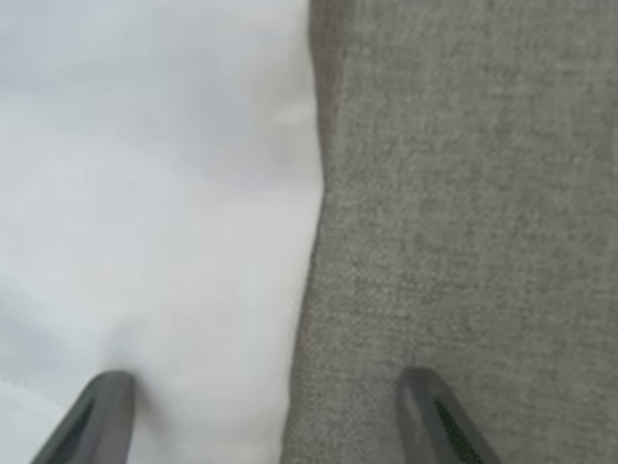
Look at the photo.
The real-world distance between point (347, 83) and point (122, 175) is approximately 4 cm.
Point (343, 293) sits 10 cm from the camera.
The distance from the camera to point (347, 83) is 11 cm.
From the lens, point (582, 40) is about 10 cm away.
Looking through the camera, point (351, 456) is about 11 cm away.
